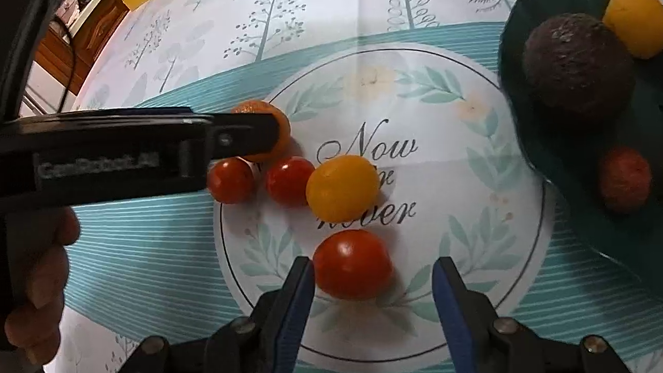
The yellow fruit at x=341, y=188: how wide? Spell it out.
Thirty-four millimetres.
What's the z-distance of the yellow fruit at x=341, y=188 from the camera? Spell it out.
One hundred forty-four millimetres.
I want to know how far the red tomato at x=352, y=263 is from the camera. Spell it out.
One hundred thirty-one millimetres.
